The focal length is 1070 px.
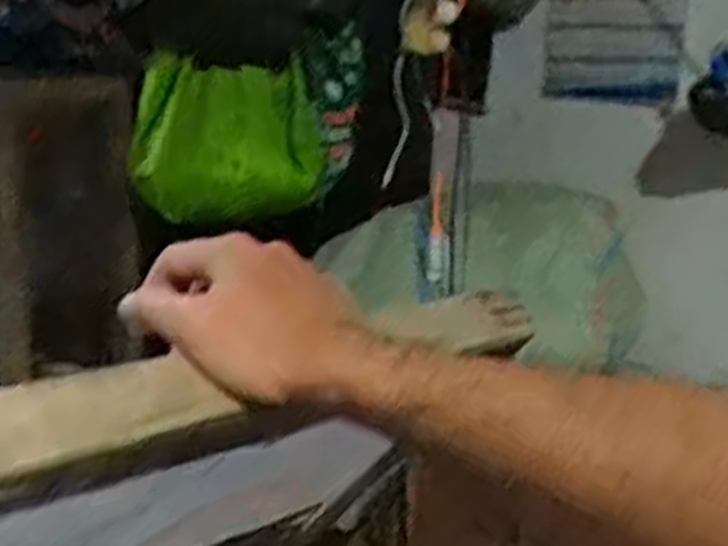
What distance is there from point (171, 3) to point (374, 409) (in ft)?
3.717

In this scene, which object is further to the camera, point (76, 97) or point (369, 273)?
point (369, 273)

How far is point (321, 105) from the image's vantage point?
1.535 m

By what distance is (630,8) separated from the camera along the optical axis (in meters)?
1.823

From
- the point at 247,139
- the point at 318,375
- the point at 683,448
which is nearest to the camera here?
the point at 683,448

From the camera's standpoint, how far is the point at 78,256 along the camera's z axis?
5.232 feet

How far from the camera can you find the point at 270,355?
483 mm

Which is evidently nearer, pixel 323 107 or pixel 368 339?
pixel 368 339

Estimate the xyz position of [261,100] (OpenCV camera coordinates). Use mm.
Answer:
(-144, -244, 1509)

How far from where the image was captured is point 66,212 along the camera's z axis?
158.1 centimetres

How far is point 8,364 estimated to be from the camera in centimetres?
162.5

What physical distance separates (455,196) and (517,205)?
0.331 ft

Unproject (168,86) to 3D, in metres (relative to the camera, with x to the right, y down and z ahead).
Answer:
(-0.278, -0.265, 1.520)

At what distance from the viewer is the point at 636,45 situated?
1.871 metres

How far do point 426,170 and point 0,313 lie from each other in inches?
26.93

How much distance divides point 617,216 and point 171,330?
1.349 meters

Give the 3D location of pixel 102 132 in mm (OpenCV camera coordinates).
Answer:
(-383, -207, 1566)

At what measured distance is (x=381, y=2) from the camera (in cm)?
150.7

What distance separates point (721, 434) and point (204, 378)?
0.231 metres

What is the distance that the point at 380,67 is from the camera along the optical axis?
156.0 centimetres

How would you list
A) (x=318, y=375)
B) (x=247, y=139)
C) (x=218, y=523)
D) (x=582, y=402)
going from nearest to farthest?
(x=582, y=402)
(x=318, y=375)
(x=218, y=523)
(x=247, y=139)

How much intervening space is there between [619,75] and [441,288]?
2.023 feet

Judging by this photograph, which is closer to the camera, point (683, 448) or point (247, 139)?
point (683, 448)
